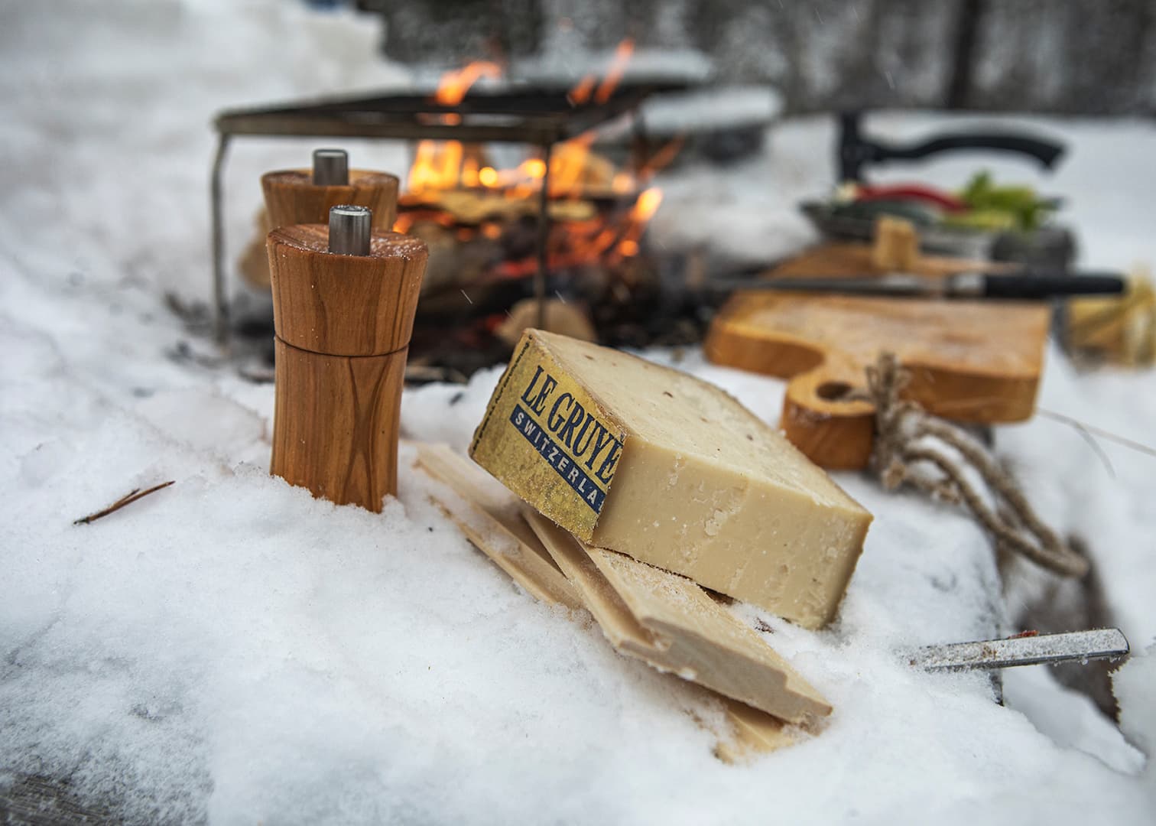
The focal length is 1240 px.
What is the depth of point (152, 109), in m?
1.21
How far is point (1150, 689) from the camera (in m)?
0.51
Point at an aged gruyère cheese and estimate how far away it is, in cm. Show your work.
Position in the image: (670, 476)
Edge pixels: (497, 385), (851, 569)
Size in pixels = sqrt((851 - 497)^2 + (569 - 385)^2) = 399 px
True size: about 17.4 cm
Distance = focal length * true size / size in pixels = 1240 * 17.4 / 399 = 54.1 cm
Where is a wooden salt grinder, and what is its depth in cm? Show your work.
Position in the image: (342, 352)
Edge pixels: (338, 502), (347, 206)
Size in pixels = sqrt((347 - 338)^2 + (502 - 206)^2) = 296 px
True size: about 12.9 cm
Distance = focal length * true size / size in pixels = 1240 * 12.9 / 296 = 54.0 cm
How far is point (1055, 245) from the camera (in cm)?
127.5
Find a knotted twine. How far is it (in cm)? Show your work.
Position in the image: (952, 480)
Edge pixels: (868, 392), (1083, 575)
Size in pixels = sqrt((1083 - 868)^2 + (575 - 392)^2) = 282 px
True size: about 15.7 cm
Distance = focal length * true size / size in pixels = 1240 * 15.7 / 282 = 69.0 cm
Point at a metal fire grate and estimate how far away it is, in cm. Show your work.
Position in the image: (426, 124)
Edge pixels: (214, 176), (682, 86)
Size in pixels = sqrt((682 - 214)^2 + (176 - 86)^2) = 477 px
True size: about 32.6 cm
Distance = focal length * true size / size in pixels = 1240 * 32.6 / 477 = 84.7 cm
